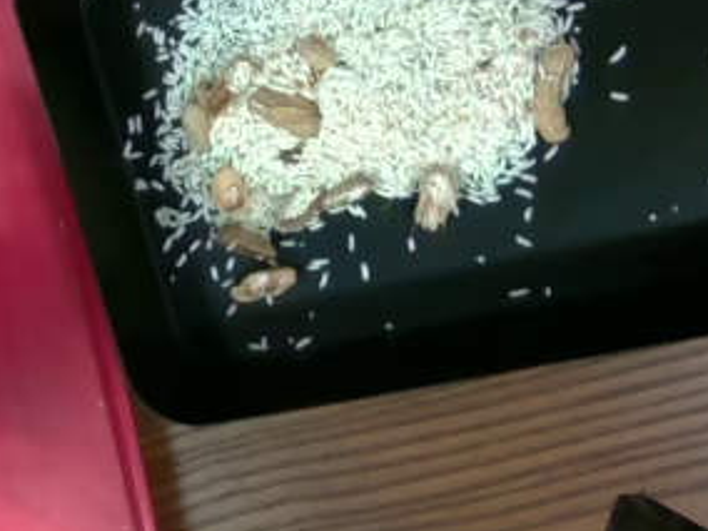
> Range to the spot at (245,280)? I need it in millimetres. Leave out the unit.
320
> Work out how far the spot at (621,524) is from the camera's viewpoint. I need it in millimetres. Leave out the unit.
99
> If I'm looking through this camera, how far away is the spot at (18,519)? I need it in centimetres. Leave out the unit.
35.6
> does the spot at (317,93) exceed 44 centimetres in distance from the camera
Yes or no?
No
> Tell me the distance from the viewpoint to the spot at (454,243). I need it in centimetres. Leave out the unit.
31.6
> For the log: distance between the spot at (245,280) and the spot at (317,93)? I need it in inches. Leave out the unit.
3.1
